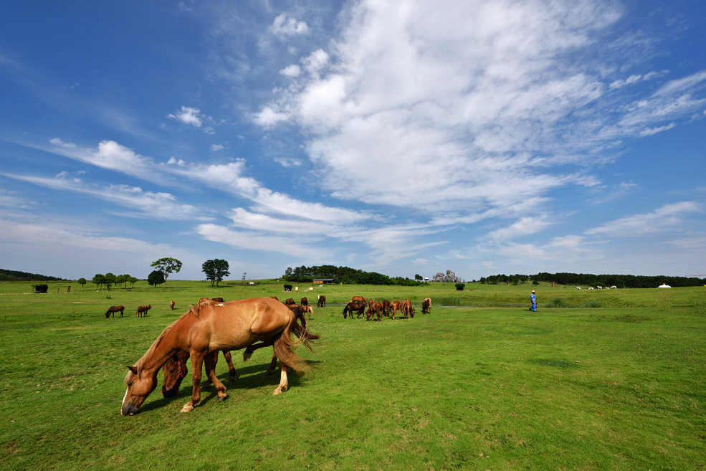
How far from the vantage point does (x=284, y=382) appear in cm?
762

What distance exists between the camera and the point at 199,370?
22.7 feet

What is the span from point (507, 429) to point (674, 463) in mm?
2119

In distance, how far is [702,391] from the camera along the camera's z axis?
6.32m

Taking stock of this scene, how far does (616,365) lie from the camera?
838 cm

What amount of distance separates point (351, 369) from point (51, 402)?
8.26 metres

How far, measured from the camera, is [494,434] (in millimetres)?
4902

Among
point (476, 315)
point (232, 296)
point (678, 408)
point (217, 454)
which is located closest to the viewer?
point (217, 454)

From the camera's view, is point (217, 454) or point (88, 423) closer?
point (217, 454)

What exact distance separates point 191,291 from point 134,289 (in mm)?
19960

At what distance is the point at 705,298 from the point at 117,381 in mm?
43162

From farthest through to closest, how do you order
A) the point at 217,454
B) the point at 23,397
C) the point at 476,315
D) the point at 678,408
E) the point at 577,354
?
1. the point at 476,315
2. the point at 577,354
3. the point at 23,397
4. the point at 678,408
5. the point at 217,454

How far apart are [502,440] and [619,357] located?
790 cm

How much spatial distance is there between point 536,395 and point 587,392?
127 cm

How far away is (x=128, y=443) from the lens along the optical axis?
5.25 m

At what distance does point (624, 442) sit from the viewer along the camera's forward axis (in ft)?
14.8

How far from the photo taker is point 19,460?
4.77 metres

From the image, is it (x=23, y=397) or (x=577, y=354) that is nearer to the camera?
(x=23, y=397)

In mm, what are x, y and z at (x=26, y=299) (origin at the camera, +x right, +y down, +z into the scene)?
(-46809, 9156, 39375)

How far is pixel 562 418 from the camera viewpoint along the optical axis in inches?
211

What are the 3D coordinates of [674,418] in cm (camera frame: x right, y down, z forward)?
(614, 349, 524)

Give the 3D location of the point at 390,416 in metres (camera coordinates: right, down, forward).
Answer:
(0.78, 3.80, 5.77)
